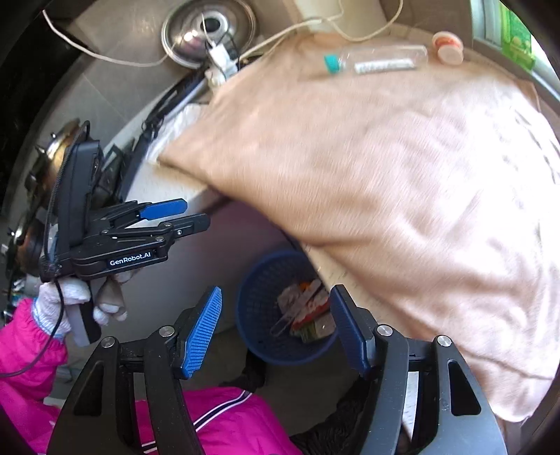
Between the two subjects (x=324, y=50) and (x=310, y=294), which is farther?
(x=310, y=294)

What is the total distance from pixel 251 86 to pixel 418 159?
34.7 cm

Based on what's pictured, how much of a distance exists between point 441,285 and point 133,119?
0.892 m

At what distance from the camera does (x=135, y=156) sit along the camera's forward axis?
387 mm

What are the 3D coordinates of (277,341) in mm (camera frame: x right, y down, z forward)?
(4, 284, 514)

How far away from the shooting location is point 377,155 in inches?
6.85

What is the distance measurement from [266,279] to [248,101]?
410 mm

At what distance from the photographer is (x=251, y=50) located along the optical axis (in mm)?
350

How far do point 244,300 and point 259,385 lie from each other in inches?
23.41

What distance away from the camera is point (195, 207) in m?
0.299

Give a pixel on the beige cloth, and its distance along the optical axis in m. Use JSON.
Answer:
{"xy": [402, 174], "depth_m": 0.155}

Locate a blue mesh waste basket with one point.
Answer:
[260, 300]

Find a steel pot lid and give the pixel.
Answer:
[185,40]

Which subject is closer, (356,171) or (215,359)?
(356,171)

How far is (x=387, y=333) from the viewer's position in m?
0.070

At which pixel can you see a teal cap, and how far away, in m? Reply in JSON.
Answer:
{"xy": [332, 64], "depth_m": 0.261}

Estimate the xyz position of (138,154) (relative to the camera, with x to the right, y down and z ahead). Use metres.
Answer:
(-0.314, -0.177, 0.394)

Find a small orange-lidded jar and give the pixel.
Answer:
(447, 46)

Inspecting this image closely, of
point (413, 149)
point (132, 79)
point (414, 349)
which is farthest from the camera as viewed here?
point (132, 79)

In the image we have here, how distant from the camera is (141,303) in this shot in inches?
17.83

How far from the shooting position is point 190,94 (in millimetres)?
420

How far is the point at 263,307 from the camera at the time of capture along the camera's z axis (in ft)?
1.831
